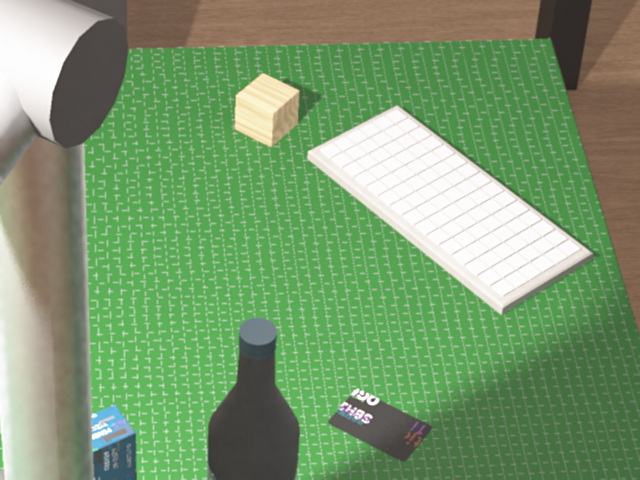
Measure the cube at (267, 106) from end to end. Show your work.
Physical size ≈ 6.7 cm
Edge pixels: (252, 137), (280, 82)
Size in the image = sqrt((280 - 252)^2 + (137 - 82)^2) = 62 px
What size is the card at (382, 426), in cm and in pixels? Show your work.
Physical size ≈ 8.3 cm
Edge pixels: (342, 406), (418, 444)
Size in the image = sqrt((418 - 342)^2 + (444 - 406)^2) = 85 px
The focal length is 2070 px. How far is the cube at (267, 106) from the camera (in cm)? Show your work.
Distance from the camera = focal length * physical size / size in the image = 2070 * 6.7 / 62 = 223.7 cm
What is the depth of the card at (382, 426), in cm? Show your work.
Distance from the camera = focal length * physical size / size in the image = 2070 * 8.3 / 85 = 202.1 cm
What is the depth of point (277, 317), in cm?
206.2
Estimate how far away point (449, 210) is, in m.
2.166
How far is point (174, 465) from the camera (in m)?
1.914
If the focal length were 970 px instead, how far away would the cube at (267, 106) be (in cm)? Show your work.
Distance from the camera = focal length * physical size / size in the image = 970 * 6.7 / 62 = 104.8 cm
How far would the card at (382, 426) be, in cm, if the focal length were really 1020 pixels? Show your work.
Distance from the camera = focal length * physical size / size in the image = 1020 * 8.3 / 85 = 99.6 cm
